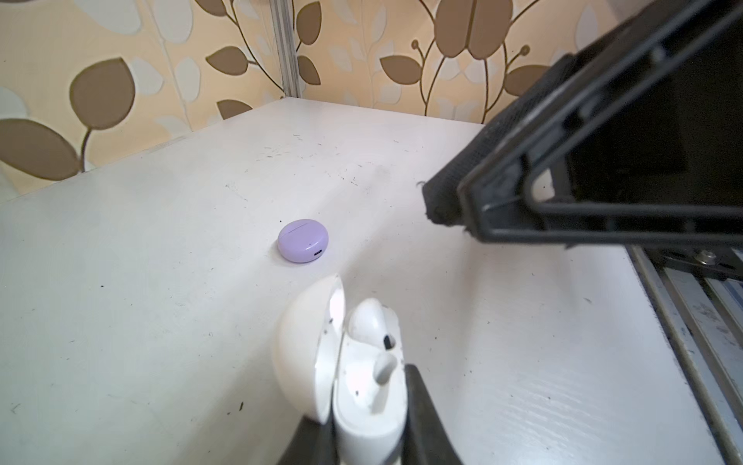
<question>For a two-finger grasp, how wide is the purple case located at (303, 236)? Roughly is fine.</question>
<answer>48 millimetres.</answer>
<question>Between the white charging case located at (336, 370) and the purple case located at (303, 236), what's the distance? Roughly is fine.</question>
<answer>191 millimetres.</answer>
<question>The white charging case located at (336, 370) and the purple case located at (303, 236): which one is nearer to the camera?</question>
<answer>The white charging case.</answer>
